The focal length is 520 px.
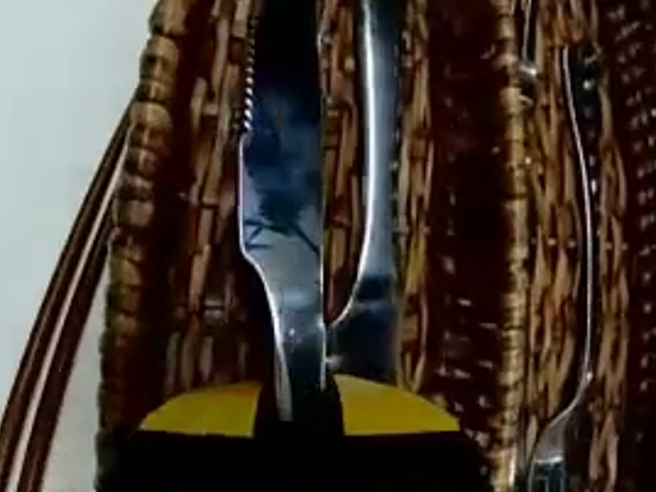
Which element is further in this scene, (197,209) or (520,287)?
(197,209)

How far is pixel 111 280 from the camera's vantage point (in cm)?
9.0

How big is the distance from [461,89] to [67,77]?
4.77 inches

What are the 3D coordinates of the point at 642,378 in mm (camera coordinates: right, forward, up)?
(114, 160, -53)

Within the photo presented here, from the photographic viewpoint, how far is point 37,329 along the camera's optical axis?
0.13 m

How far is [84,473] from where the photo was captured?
12.9 centimetres

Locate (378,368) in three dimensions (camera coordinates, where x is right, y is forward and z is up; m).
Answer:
(0.015, 0.146, -0.036)

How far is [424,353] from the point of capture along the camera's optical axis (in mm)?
148

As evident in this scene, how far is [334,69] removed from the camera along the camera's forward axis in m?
0.15

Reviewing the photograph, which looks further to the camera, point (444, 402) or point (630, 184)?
point (630, 184)

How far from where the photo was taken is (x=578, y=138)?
0.17m

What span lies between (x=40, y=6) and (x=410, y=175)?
0.439ft

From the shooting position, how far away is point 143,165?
0.307 ft

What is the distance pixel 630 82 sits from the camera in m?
0.17

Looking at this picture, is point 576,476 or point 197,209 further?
point 576,476

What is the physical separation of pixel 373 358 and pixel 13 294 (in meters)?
0.10

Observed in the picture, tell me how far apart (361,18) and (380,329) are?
9.9 cm

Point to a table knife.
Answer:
(282,167)
